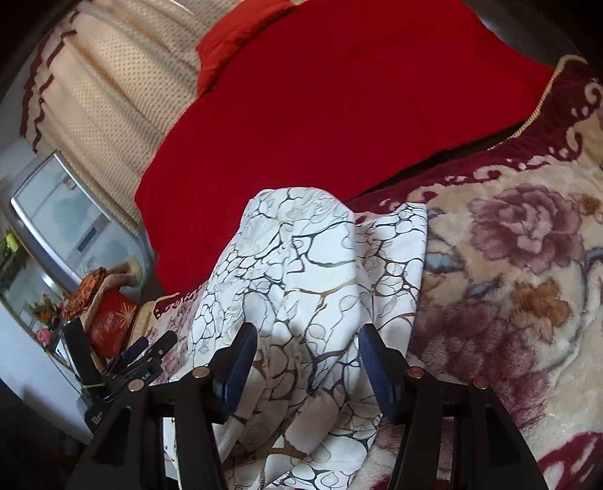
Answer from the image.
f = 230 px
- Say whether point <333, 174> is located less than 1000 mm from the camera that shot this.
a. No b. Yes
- b.
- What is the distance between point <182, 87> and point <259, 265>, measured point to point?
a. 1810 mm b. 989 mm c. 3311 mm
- b.
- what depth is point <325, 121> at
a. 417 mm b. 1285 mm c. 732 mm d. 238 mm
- a.
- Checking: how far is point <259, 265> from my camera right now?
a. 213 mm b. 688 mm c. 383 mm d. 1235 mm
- a.
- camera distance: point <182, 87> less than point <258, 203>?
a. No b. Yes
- a.
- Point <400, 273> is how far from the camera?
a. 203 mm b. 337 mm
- a.
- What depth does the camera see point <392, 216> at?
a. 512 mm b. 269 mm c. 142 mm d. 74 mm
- b.
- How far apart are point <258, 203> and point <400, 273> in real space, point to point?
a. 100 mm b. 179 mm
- b.
